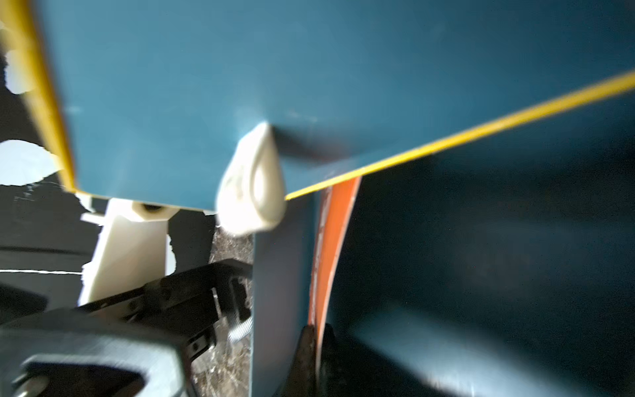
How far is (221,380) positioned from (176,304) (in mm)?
399

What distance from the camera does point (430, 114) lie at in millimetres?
46

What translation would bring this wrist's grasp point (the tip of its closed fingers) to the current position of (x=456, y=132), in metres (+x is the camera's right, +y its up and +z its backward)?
(0.031, 0.065, 0.046)

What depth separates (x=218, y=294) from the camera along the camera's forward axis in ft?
0.62

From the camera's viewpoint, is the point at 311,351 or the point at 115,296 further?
the point at 115,296

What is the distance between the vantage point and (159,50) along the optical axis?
3.9 cm

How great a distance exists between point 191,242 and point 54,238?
9.74 inches

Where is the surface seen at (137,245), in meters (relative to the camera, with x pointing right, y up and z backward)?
(-0.115, -0.025, -0.145)

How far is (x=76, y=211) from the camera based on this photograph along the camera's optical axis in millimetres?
464

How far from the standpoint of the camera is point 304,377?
0.210ft

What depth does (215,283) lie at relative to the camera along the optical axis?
0.19 meters

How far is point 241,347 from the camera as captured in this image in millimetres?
405

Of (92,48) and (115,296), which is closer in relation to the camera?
(92,48)

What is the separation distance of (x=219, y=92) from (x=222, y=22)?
0.47 inches

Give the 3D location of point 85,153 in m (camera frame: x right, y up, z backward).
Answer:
(-0.063, 0.013, -0.062)

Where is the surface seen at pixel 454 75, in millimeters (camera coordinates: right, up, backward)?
(25, 21, -40)

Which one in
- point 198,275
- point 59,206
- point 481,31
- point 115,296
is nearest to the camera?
point 481,31

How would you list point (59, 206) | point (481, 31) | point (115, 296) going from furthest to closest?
point (59, 206) > point (115, 296) > point (481, 31)

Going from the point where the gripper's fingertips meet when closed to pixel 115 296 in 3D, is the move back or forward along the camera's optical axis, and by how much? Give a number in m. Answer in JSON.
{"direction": "forward", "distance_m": 0.042}

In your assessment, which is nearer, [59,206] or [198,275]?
[198,275]

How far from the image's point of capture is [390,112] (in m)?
0.05

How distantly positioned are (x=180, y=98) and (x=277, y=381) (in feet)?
0.50

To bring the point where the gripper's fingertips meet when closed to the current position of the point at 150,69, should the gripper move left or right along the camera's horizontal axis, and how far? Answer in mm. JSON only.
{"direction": "left", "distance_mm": 31}

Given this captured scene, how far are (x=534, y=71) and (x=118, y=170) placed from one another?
0.11 metres

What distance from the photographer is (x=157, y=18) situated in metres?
0.04

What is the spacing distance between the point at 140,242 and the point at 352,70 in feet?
0.55

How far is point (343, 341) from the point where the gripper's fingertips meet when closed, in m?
0.09
